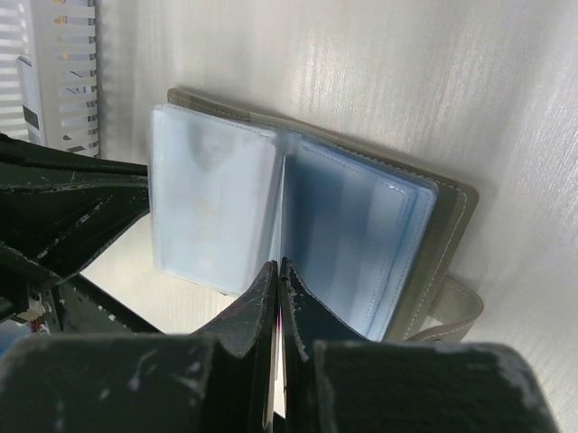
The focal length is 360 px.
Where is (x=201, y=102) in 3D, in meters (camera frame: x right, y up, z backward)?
(-0.044, 0.060, -0.180)

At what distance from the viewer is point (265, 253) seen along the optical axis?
18.0cm

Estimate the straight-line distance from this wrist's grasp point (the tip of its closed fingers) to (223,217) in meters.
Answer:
0.043

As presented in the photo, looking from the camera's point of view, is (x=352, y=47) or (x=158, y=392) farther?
(x=352, y=47)

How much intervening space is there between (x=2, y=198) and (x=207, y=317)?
139 millimetres

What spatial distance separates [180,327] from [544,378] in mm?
230

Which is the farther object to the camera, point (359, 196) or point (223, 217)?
point (223, 217)

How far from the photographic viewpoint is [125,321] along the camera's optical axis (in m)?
0.327

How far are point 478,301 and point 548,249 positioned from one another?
0.032m

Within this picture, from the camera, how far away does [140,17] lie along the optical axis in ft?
0.606

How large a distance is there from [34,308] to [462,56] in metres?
0.220

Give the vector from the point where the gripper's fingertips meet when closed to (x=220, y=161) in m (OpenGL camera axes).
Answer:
(-0.027, 0.047, -0.013)

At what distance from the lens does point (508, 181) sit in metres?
0.118

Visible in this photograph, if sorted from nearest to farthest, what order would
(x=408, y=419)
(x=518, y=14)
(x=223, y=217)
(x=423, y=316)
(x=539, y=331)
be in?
(x=408, y=419), (x=518, y=14), (x=539, y=331), (x=423, y=316), (x=223, y=217)

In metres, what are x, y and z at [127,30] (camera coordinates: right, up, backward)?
(-0.089, 0.105, -0.193)

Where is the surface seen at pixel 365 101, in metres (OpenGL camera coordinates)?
(0.029, 0.045, -0.135)

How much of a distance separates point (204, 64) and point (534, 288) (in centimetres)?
17.0

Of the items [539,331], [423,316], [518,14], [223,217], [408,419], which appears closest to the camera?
[408,419]

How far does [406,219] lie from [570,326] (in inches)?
2.63

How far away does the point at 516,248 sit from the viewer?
4.87 inches

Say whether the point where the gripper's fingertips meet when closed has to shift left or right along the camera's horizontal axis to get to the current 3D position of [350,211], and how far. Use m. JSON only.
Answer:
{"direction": "right", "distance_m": 0.028}

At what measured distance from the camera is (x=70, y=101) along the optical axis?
20.5cm

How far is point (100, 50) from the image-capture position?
0.211 meters

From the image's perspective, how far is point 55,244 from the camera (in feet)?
0.604

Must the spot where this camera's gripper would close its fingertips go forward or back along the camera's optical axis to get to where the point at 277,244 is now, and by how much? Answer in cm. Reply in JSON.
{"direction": "forward", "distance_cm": 2.9}

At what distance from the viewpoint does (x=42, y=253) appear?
179 mm

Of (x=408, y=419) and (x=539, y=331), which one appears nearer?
(x=408, y=419)
